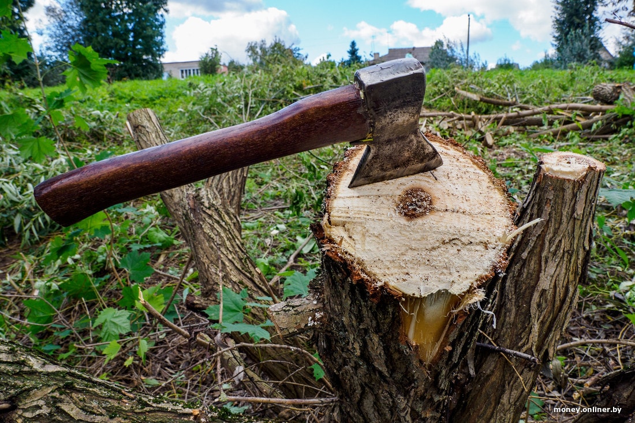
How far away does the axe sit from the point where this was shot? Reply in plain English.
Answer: Depth: 0.427 metres.
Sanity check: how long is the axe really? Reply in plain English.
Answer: I'd guess 0.370 metres.
